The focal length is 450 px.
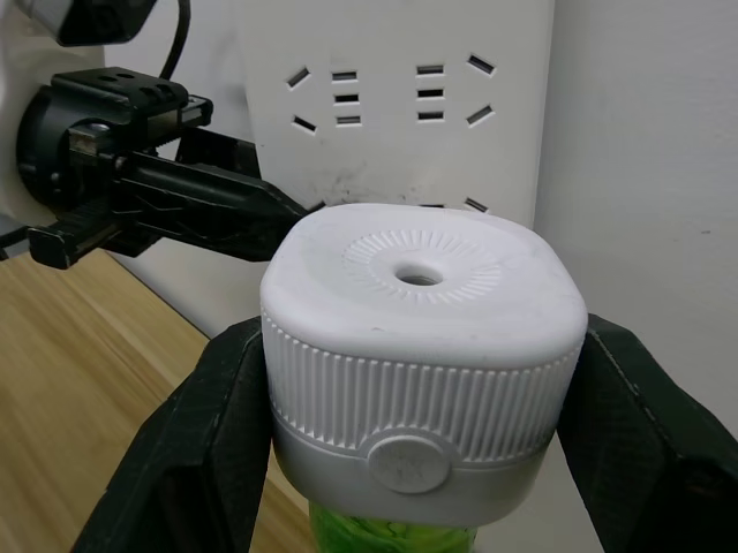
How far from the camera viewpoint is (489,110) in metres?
0.134

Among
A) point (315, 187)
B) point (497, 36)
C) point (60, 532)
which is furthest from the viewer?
point (60, 532)

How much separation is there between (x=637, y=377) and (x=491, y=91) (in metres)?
0.093

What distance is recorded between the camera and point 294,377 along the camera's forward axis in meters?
0.071

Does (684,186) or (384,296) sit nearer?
(384,296)

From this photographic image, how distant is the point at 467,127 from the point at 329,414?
0.100 meters

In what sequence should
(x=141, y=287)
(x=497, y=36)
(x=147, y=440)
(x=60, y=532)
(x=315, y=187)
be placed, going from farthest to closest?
(x=141, y=287) > (x=60, y=532) > (x=315, y=187) > (x=497, y=36) > (x=147, y=440)

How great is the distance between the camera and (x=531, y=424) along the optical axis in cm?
7.2

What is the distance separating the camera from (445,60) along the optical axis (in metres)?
0.127

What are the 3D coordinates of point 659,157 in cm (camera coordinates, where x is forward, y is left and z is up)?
(15.0, -9.7, 4.1)

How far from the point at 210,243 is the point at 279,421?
0.305ft

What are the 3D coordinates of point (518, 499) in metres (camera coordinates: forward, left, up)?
(0.081, -0.027, -0.040)

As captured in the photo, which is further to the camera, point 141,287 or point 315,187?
point 141,287

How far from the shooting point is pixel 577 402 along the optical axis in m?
0.082

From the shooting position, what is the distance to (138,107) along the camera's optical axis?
146 millimetres

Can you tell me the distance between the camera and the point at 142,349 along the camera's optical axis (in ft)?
1.436

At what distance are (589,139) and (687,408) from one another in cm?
12.2

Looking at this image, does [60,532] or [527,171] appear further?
[60,532]

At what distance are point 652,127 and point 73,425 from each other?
437 mm

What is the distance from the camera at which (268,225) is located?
0.482 ft

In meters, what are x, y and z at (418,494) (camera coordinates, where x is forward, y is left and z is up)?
(0.076, -0.008, -0.037)

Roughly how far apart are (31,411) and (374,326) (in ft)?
1.413

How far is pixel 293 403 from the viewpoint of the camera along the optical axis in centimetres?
7.4
